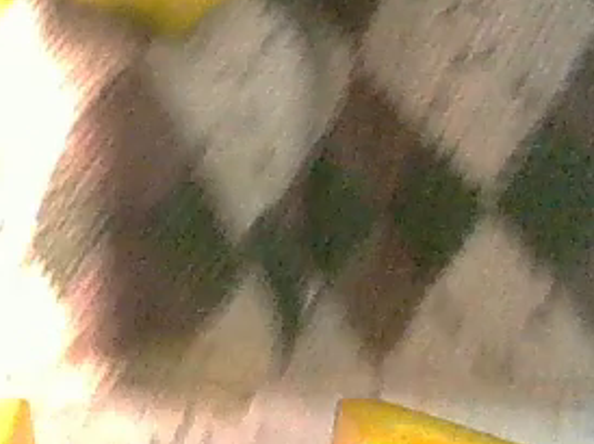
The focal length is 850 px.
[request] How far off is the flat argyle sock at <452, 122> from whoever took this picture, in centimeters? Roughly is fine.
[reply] ~12 centimeters
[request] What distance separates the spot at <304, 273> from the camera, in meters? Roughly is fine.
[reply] ~0.12 meters
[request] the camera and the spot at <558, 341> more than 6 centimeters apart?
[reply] Yes
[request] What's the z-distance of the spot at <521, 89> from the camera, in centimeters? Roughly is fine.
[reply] ~12 centimeters
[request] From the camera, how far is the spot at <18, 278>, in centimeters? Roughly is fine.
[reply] ~12 centimeters
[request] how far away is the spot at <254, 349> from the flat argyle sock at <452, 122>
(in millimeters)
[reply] ~40 millimeters
